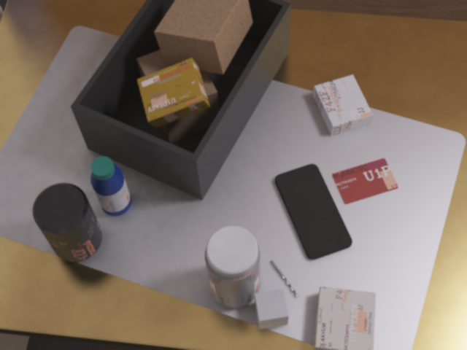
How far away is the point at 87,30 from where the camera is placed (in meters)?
1.258

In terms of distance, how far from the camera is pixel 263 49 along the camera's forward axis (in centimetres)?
108.1

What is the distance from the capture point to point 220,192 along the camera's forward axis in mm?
1108

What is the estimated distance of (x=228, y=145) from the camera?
111.2 centimetres

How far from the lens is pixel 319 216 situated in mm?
1076

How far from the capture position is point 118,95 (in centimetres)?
115.3

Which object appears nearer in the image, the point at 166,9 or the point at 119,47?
the point at 119,47

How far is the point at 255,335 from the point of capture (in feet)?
3.304

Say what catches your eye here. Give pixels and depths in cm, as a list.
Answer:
- jar [233,266]: 91.3 cm

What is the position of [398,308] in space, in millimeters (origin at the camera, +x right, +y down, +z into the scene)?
(225, 182, 1017)

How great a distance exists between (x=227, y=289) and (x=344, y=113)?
0.347 m

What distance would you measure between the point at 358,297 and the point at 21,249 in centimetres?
48.2

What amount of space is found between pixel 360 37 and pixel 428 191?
297 millimetres

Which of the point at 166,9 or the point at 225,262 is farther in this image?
the point at 166,9

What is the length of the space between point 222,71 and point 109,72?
0.169 meters

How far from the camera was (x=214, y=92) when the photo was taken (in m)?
1.085

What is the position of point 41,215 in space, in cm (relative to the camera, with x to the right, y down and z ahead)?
(-25.1, 5.3, 97.7)

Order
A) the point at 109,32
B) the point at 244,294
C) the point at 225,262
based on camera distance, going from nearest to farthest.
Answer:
the point at 225,262
the point at 244,294
the point at 109,32
